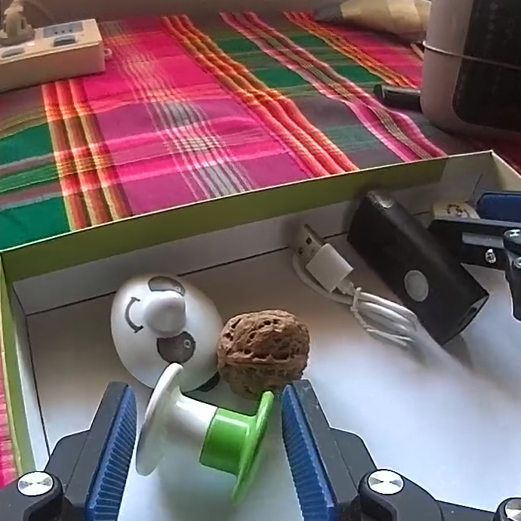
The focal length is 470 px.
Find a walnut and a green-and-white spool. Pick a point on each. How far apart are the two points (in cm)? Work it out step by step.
Walnut: pixel (264, 356), depth ≈ 13.5 cm
Green-and-white spool: pixel (204, 431), depth ≈ 11.6 cm
Offset across the image ≈ 2.4 cm
Depth offset = 13.5 − 11.6 = 1.9 cm
Straight-line distance = √(offset across the image² + depth offset²) = √(2.4² + 1.9²) = 3.1 cm
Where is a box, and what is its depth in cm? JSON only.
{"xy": [26, 276], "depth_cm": 15.9}
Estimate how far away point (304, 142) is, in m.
0.264
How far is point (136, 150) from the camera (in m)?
0.250
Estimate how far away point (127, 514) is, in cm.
12.3
